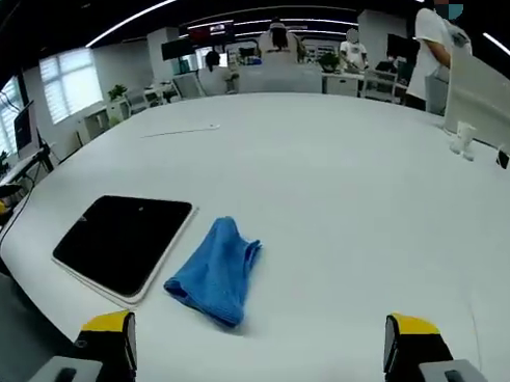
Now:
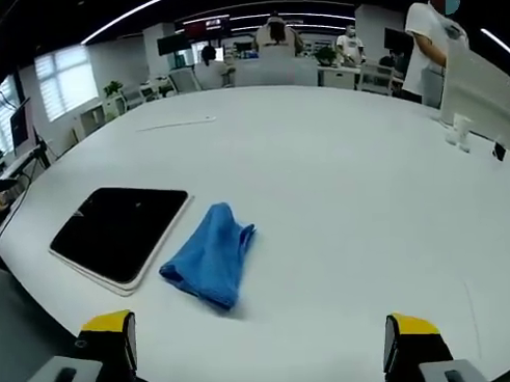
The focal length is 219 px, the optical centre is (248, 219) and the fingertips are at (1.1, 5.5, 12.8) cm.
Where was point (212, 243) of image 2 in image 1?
[217, 258]
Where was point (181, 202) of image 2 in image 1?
[185, 214]
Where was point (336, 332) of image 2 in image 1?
[338, 345]
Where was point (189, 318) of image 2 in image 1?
[193, 332]
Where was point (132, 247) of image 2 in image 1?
[136, 259]
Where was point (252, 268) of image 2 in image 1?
[258, 284]
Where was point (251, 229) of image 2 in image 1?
[257, 245]
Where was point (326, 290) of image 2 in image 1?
[330, 304]
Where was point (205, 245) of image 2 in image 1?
[209, 261]
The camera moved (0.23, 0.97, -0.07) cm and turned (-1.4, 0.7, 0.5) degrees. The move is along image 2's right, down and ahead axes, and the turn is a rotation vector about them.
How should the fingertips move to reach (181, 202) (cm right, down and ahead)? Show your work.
Match in image 1: (185, 214)
Lens distortion: small
With the camera's turn undone = (185, 214) rotated by (1.4, -0.7, -0.5) degrees = (182, 209)
Shift in y = 209 - 202 = 7 px, too small to triangulate
Depth by eye ≈ 28.0 cm
Right of the camera ≈ -8.9 cm
Down from the camera ≈ -2.2 cm
From the fingertips = (right, down, depth) - fingertips = (-8.9, -2.2, 28.0) - (1.1, 5.5, 12.8) = (-10.0, -7.7, 15.2) cm
Is that point where the fingertips would close? no
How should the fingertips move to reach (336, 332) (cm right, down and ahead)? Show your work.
Match in image 1: (338, 345)
Lens distortion: too large to triangulate
Depth by eye ≈ 14.7 cm
Right of the camera ≈ 6.9 cm
Down from the camera ≈ 9.0 cm
From the fingertips = (right, down, depth) - fingertips = (6.9, 9.0, 14.7) - (1.1, 5.5, 12.8) = (5.8, 3.5, 1.9) cm
Is that point where the fingertips would close? no
